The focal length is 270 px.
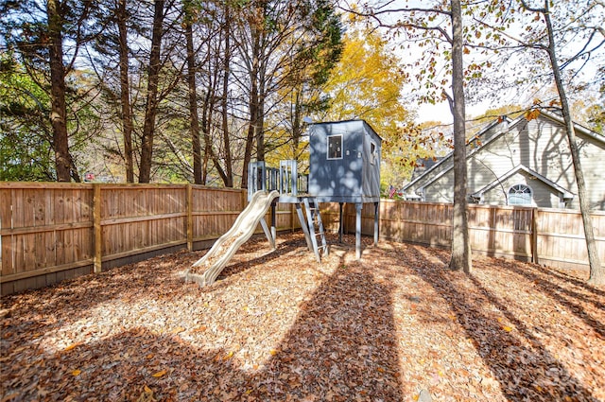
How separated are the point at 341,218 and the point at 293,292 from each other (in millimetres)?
5495

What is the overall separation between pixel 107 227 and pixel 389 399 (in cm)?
599

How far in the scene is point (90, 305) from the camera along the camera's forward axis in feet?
13.5

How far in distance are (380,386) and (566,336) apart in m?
3.16

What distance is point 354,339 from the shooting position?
3564mm

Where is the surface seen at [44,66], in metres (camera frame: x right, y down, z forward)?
(-6.34, -3.30, 6.59)

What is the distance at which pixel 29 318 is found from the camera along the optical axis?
12.0 ft

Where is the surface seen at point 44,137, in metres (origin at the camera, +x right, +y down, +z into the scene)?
(-7.27, -1.79, 7.55)

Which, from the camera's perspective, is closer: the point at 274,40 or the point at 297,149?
the point at 274,40

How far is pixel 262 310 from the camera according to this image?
4.21 meters

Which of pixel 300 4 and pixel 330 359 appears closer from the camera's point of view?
pixel 330 359

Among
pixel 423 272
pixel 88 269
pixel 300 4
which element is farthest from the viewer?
pixel 300 4

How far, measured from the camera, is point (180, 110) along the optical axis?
9805 mm

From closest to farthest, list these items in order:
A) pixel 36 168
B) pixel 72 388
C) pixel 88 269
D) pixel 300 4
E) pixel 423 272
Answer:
pixel 72 388, pixel 88 269, pixel 423 272, pixel 36 168, pixel 300 4

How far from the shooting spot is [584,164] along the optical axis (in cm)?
1131

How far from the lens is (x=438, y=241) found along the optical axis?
31.6ft

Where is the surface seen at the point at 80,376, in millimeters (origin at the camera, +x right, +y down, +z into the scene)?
(-2220, 1761, 2680)

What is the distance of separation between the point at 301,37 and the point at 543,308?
37.6 feet

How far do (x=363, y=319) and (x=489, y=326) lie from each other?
6.18 ft

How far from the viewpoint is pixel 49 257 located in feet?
15.5

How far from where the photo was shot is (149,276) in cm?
546

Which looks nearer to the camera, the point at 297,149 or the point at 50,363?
the point at 50,363

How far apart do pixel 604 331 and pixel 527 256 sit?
15.0ft
